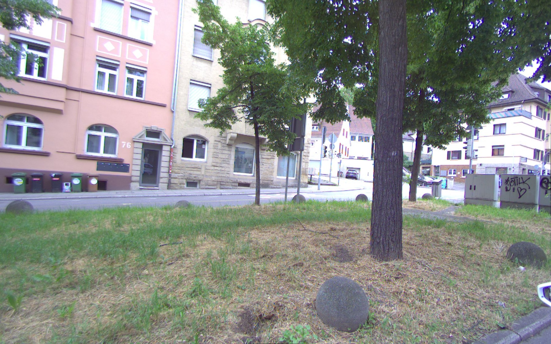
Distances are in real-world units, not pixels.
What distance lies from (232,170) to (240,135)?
2338 millimetres

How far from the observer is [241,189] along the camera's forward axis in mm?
17001

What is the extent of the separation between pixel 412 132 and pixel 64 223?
1245 centimetres

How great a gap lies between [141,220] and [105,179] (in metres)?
11.4

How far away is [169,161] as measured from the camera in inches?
654

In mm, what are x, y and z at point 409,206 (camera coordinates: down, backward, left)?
(1154, -10327, -4820)

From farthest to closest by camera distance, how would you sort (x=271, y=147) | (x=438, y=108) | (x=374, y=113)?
(x=438, y=108) > (x=271, y=147) > (x=374, y=113)

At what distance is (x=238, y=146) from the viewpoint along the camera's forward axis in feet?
64.4

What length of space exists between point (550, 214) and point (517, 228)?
12.4 ft

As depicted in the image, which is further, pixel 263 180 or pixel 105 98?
pixel 263 180

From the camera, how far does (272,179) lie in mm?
20207

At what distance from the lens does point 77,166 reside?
14589mm

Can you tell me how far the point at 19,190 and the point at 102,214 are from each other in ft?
34.2

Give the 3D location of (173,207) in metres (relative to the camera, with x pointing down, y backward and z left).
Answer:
(0.85, -7.51, 2.77)

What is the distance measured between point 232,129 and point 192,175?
370 cm

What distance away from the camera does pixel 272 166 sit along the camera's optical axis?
20.2m

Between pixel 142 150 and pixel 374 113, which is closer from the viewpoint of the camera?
pixel 374 113

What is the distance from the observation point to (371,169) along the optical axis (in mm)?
3975

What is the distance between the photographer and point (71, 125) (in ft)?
47.2

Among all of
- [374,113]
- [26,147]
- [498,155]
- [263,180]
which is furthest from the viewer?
[498,155]

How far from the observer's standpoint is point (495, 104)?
44.1 metres

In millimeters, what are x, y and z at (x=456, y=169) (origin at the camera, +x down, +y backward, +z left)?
(-705, -48595, -30758)

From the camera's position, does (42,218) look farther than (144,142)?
No
